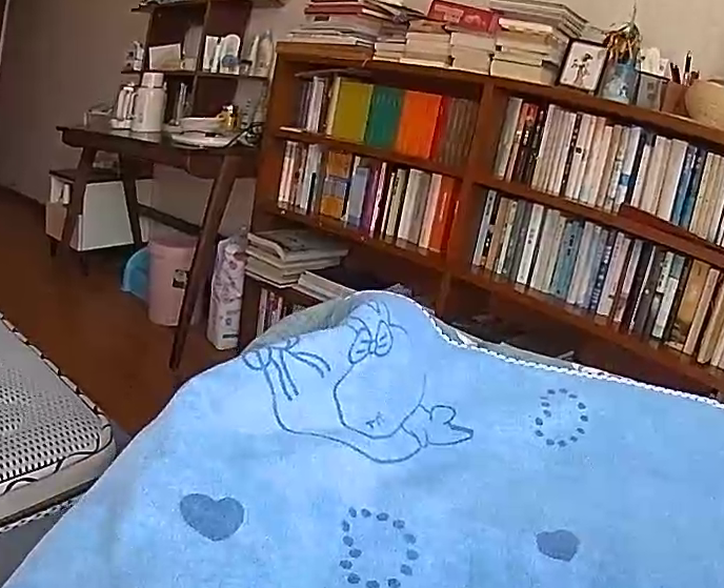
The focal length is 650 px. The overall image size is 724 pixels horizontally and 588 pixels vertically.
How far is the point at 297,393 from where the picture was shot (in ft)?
1.39

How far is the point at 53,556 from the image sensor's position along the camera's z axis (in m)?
0.27

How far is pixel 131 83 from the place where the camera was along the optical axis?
8.435ft

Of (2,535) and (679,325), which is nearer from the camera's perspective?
(2,535)

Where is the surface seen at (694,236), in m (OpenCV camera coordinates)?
(0.746, -0.164, 1.347)

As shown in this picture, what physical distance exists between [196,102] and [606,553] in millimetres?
2509

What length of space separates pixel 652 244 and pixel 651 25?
0.59m

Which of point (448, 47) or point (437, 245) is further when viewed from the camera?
point (437, 245)

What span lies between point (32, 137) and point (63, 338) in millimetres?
2758

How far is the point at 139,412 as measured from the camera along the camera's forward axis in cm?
191.4

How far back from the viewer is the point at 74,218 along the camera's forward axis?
2.98m

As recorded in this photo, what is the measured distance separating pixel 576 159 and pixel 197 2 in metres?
1.79

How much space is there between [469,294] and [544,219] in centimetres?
31.1

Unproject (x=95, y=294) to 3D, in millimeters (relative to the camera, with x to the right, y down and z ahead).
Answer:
(-1216, -47, 2804)

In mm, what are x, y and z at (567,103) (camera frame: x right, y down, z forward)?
(497, -498, 1532)

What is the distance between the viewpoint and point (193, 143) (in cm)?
210.2

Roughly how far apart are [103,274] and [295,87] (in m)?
1.51

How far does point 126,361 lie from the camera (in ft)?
7.34

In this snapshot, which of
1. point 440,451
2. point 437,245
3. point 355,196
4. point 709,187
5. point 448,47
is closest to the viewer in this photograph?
point 440,451

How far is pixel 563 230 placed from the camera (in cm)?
157.4

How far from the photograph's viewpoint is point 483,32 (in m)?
1.58

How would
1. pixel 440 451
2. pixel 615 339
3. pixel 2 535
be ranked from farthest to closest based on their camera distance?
pixel 615 339, pixel 2 535, pixel 440 451

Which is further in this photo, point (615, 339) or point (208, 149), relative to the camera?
point (208, 149)
